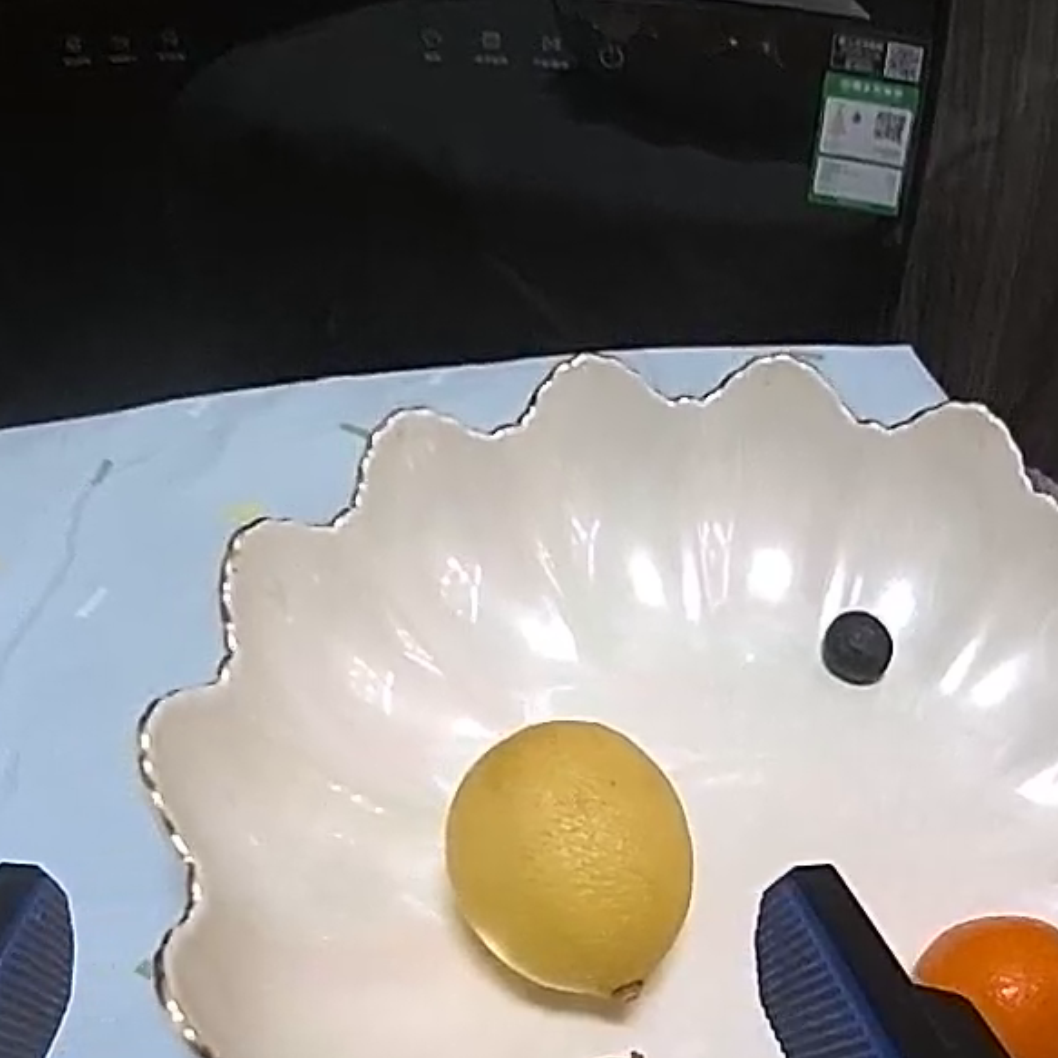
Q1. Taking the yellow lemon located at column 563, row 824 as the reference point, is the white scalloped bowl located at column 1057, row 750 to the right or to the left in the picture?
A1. right

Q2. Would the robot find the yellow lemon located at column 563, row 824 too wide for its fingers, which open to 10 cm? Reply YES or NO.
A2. NO

